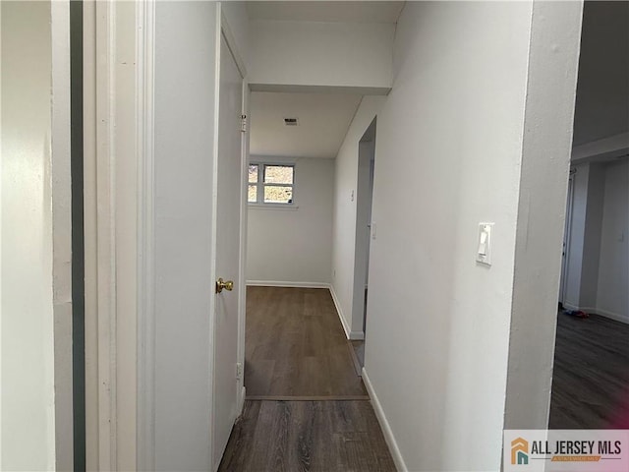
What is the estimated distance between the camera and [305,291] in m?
5.23

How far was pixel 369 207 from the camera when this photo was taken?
3307 mm

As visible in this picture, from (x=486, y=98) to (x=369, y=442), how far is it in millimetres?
1796

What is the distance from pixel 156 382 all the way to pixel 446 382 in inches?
37.9

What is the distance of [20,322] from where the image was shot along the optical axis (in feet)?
1.79

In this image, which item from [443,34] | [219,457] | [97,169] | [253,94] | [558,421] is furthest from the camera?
[253,94]

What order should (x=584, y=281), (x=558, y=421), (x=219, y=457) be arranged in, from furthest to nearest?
1. (x=584, y=281)
2. (x=558, y=421)
3. (x=219, y=457)

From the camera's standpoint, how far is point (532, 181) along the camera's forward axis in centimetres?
73

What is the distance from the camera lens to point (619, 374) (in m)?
2.56

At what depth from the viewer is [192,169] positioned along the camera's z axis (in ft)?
3.37

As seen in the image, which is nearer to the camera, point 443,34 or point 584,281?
point 443,34

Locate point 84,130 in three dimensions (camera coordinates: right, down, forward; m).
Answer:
(-0.50, -0.23, 0.65)

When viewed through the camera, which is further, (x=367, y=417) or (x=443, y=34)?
(x=367, y=417)

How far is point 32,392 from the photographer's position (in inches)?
21.7

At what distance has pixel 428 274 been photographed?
4.10 ft

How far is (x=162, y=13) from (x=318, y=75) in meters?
1.32

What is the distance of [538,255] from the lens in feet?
2.45

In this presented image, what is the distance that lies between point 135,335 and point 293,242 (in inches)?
189

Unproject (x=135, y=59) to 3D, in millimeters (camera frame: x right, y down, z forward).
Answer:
(-411, -405, 680)

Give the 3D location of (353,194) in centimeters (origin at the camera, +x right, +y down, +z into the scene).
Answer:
(45, -48, 344)

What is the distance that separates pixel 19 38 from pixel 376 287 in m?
2.03

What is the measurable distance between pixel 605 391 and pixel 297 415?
7.71ft
